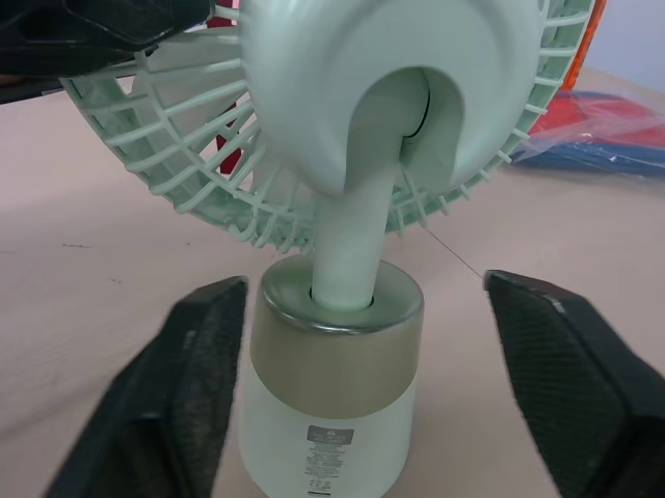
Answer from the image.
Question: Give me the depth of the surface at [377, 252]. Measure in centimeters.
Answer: About 11.1 centimeters

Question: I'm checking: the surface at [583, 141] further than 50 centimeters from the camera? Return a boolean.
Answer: False

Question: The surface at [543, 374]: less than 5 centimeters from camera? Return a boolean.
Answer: False

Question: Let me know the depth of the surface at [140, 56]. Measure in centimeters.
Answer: About 7.7 centimeters

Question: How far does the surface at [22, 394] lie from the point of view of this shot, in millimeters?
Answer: About 184 millimeters

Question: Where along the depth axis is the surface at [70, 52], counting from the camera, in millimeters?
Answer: About 67 millimeters

